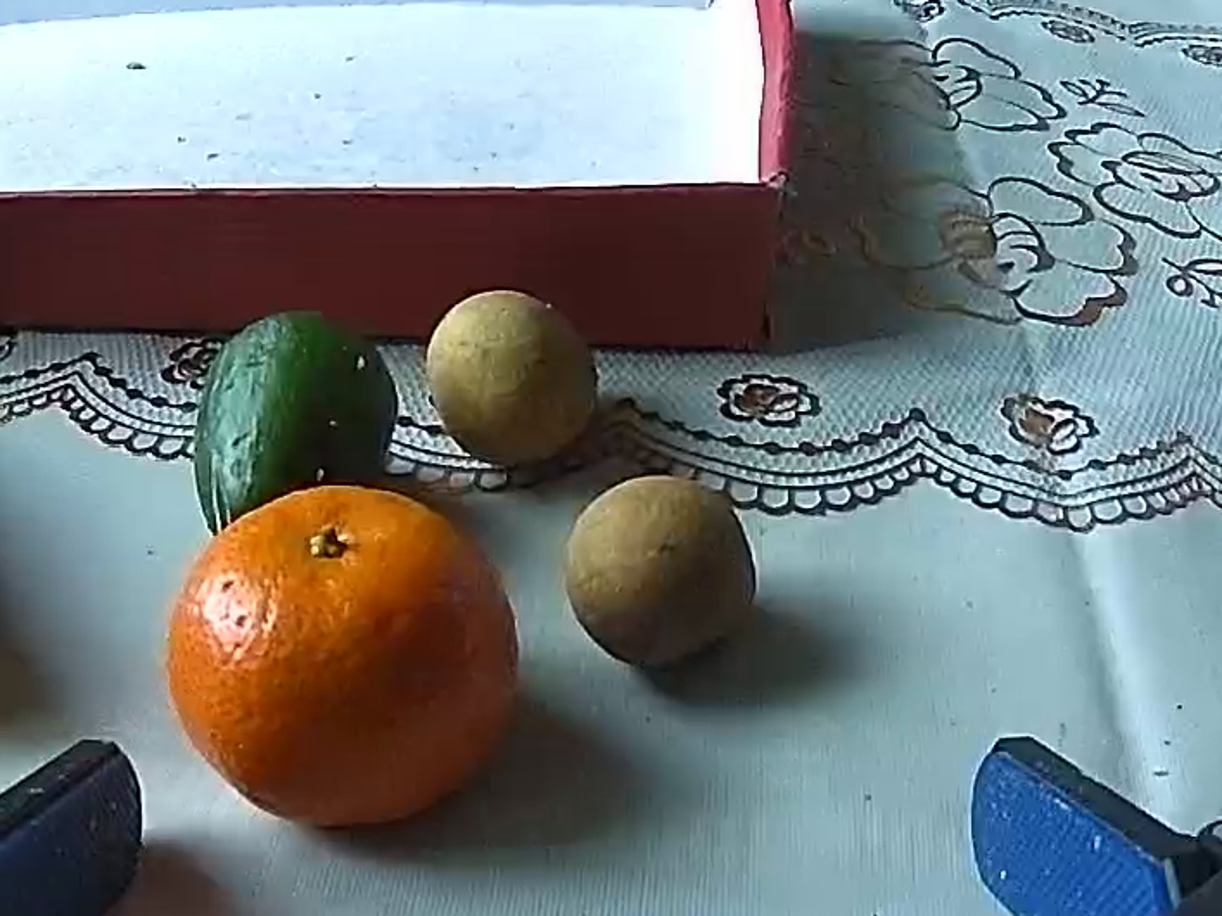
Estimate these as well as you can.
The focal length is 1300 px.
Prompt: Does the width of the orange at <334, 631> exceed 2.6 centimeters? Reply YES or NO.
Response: YES.

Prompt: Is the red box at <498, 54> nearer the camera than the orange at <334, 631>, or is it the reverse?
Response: The orange, by the look of it.

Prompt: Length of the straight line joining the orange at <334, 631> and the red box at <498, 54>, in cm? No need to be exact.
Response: Roughly 25 centimeters.

